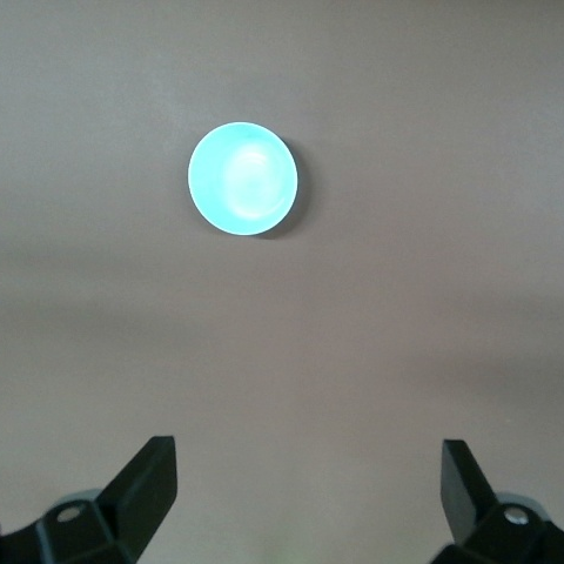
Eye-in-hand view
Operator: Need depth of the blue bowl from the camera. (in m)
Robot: About 0.53 metres.
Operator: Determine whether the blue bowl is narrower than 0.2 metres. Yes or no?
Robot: Yes.
